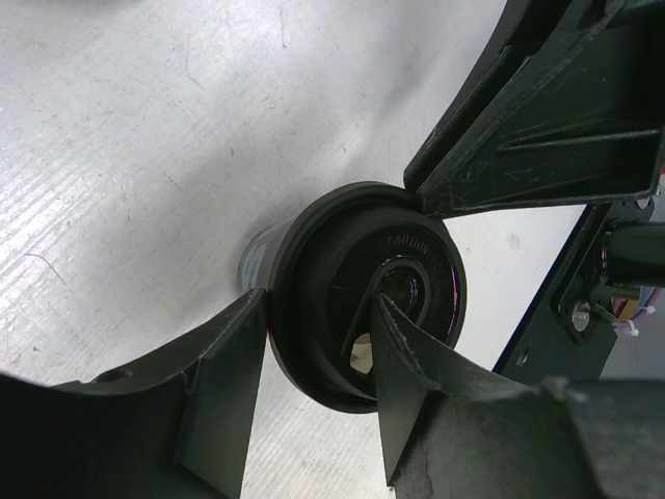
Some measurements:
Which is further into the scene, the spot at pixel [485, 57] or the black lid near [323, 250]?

The spot at pixel [485, 57].

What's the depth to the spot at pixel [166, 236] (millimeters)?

~209 mm.

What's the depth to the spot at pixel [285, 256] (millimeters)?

~140 mm.

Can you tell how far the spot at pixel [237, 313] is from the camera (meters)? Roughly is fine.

~0.12 m.

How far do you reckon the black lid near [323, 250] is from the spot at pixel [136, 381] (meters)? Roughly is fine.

~0.08 m.

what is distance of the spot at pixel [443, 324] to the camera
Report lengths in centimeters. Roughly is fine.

~17 cm.

